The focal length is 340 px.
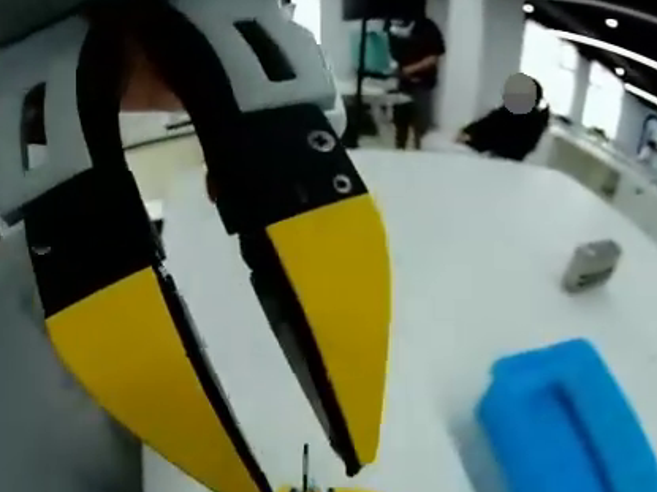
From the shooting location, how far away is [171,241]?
16.18 inches

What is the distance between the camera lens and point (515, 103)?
5.303 ft

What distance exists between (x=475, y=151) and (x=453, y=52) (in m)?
2.50

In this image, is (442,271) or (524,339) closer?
(524,339)

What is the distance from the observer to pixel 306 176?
0.07 metres

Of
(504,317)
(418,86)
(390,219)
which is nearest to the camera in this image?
(504,317)

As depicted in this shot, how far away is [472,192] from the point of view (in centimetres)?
61.4

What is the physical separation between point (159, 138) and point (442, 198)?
3836mm

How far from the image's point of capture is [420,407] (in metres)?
0.23

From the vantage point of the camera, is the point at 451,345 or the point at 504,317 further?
the point at 504,317

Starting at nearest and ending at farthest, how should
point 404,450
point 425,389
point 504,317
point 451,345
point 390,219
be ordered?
point 404,450 → point 425,389 → point 451,345 → point 504,317 → point 390,219

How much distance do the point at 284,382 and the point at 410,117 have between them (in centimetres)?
253.0

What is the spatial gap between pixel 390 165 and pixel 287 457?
0.61m

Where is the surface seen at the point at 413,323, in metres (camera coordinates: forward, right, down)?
(0.306, 0.082, 0.072)

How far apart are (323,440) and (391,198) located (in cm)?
41.4

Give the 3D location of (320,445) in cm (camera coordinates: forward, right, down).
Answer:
(19.9, -0.4, 13.5)

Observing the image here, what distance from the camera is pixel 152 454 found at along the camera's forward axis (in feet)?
0.58

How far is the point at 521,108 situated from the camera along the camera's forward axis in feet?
5.23

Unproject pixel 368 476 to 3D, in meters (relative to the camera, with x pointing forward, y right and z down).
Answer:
(0.181, 0.029, 0.149)

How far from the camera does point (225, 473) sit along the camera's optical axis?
2.22 inches

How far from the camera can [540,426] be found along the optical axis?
20.8 cm

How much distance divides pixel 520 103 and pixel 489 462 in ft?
6.53
